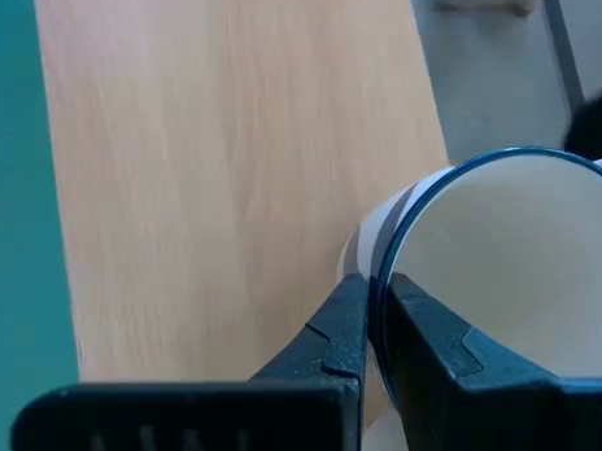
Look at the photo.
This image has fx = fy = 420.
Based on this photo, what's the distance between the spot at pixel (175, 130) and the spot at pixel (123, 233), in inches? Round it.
2 in

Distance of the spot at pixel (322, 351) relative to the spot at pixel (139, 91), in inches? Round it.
8 in

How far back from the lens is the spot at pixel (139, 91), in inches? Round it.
9 in

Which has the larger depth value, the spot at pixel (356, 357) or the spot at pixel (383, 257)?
The spot at pixel (383, 257)

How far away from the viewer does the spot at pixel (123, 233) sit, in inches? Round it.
8 in

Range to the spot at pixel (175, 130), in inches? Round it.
9 in

